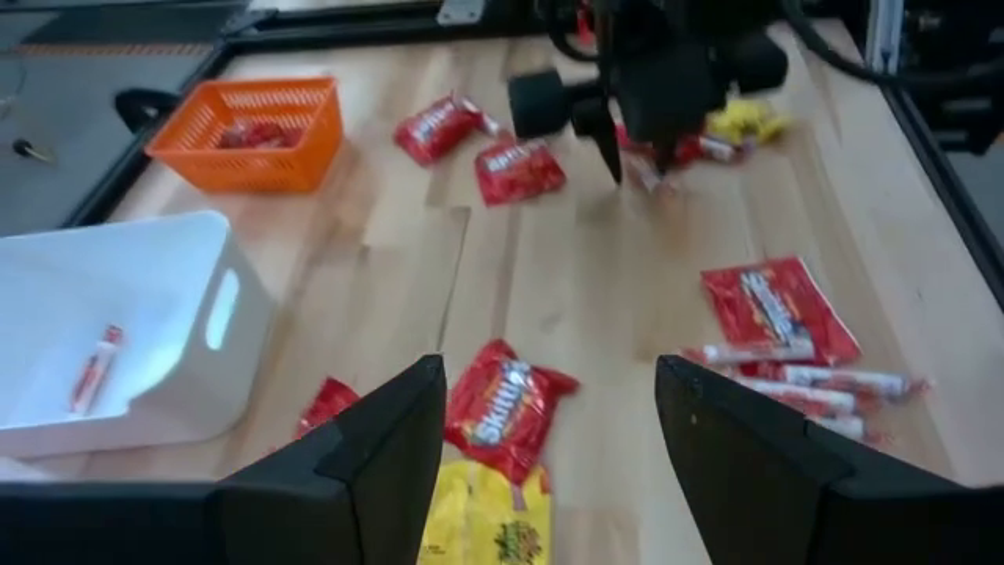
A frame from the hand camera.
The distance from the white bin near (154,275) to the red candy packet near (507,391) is 28.8 cm.
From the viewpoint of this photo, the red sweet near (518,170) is 44.2 cm away.
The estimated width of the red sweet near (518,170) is 6.7 cm.
